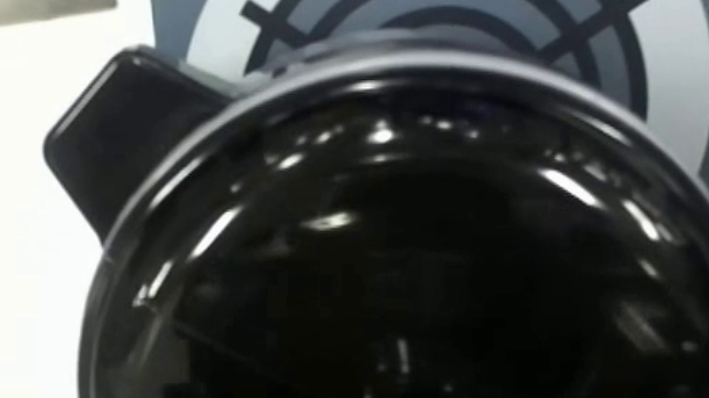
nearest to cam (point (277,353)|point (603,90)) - Point (277,353).
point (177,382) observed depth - 156 mm.
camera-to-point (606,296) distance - 162 mm.
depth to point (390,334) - 160 mm.
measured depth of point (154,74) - 171 mm.
